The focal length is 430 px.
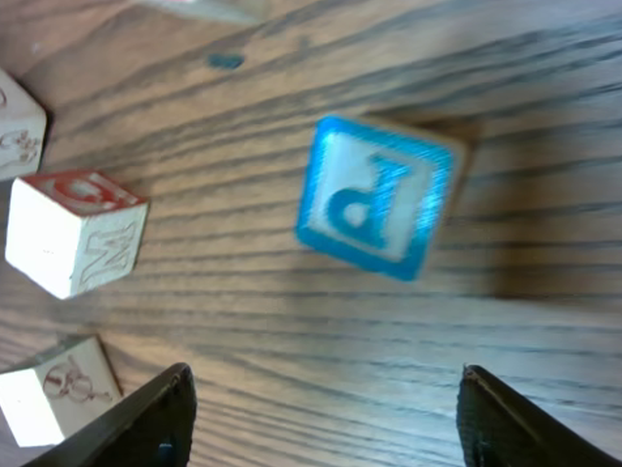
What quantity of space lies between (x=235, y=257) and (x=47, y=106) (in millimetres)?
97

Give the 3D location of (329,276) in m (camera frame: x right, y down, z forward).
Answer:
(0.006, 0.013, 0.132)

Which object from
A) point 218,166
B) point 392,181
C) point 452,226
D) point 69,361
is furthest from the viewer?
point 69,361

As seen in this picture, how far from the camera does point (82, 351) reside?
174 millimetres

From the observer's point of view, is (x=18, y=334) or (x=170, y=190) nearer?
(x=170, y=190)

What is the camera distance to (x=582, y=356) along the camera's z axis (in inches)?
4.22

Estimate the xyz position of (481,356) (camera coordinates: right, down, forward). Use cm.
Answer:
(4.8, 3.5, 11.8)

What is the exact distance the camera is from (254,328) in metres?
0.15

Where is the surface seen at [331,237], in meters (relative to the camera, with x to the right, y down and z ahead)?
(0.005, 0.001, 0.094)

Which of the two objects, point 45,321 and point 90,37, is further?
point 45,321

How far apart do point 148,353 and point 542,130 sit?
160 millimetres

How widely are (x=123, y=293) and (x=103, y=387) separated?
0.04 m

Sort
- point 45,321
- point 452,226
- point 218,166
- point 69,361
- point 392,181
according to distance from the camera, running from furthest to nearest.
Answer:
point 45,321 → point 69,361 → point 218,166 → point 452,226 → point 392,181

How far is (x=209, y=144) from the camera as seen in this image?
0.454 ft

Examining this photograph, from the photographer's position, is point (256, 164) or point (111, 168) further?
point (111, 168)

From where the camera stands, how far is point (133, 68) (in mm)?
144

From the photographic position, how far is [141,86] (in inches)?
5.68

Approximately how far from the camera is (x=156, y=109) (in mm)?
144

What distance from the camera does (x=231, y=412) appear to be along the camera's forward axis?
16.2 cm

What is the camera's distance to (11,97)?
0.16 m

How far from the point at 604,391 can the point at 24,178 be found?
7.05 inches

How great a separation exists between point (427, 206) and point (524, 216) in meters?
0.04

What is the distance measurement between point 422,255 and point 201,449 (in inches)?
5.44
